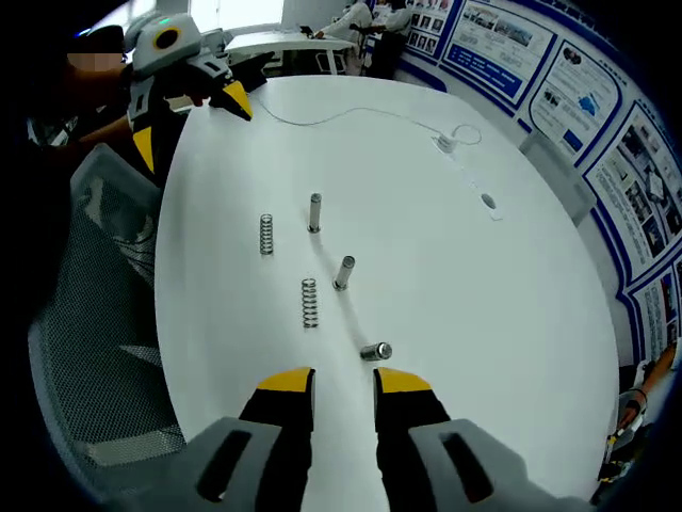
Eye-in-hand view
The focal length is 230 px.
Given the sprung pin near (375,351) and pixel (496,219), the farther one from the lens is pixel (496,219).
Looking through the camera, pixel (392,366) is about 22.1 cm away.
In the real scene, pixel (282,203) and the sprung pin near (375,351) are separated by 22.4 cm, point to point.
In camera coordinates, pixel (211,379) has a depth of 18.1 cm.
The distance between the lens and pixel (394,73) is 242.9 cm.
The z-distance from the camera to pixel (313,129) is 39.5 cm.
